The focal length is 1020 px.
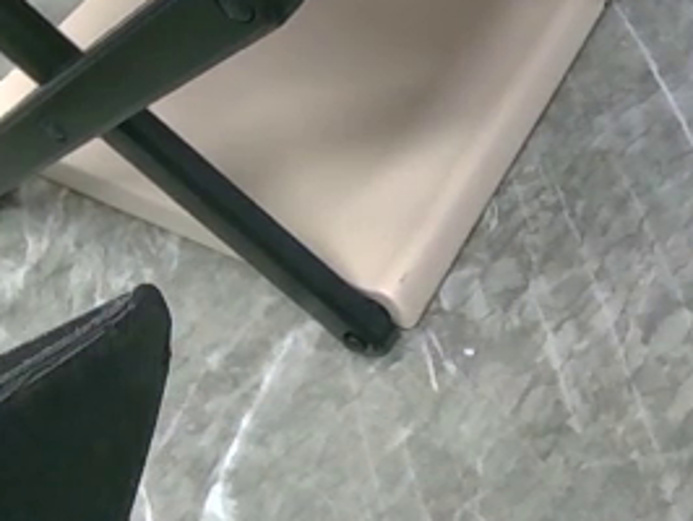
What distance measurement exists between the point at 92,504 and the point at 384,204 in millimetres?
343

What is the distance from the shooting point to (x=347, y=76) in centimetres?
51.6

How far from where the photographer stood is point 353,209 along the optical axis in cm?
46.7

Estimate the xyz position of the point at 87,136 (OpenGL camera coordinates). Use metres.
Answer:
(-0.092, 0.045, -0.381)

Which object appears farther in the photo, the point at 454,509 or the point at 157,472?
the point at 157,472

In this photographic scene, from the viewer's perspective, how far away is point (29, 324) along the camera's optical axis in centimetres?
48.9

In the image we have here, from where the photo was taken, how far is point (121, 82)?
339 mm

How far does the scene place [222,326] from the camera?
474 mm

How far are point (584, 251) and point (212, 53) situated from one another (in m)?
0.23

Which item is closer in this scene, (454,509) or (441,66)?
(454,509)

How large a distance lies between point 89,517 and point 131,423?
1.6 centimetres

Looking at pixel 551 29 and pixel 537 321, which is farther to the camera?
pixel 551 29

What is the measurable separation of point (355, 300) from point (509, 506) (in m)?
0.11

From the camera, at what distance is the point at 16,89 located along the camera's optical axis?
53.6 centimetres

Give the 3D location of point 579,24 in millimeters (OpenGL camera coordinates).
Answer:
(125, 126, -531)

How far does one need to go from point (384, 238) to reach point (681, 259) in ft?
0.46

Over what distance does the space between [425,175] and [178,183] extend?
121 mm

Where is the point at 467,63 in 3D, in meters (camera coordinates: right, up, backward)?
(0.062, 0.100, -0.511)

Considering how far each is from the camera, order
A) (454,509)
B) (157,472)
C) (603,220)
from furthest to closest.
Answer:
(603,220) → (157,472) → (454,509)

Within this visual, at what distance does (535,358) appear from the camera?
1.453ft

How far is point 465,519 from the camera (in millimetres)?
408

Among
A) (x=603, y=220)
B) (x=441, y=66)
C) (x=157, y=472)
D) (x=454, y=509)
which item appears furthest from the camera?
(x=441, y=66)

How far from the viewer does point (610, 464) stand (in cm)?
41.2
